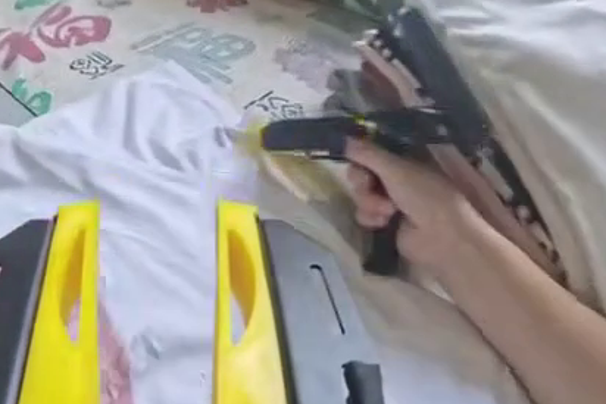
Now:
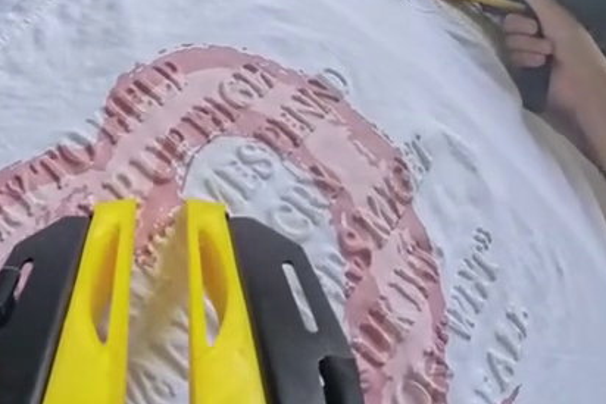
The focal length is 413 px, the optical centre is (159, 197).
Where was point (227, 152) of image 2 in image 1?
hidden
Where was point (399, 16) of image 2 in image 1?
[209, 192]
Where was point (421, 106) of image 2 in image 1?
[183, 291]
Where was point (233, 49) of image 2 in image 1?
hidden
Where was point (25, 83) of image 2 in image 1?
out of view
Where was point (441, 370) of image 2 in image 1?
out of view
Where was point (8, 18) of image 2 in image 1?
out of view
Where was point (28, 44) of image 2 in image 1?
out of view
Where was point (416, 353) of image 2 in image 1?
out of view
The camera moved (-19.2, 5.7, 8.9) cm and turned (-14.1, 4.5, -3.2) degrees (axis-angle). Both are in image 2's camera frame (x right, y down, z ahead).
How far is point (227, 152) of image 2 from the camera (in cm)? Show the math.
In image 1: hidden, so can't triangulate
Depth by eye ≈ 22.2 cm
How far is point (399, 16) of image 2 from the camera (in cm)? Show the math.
In image 1: (209, 192)
Lens distortion: too large to triangulate
Depth by eye ≈ 31.2 cm
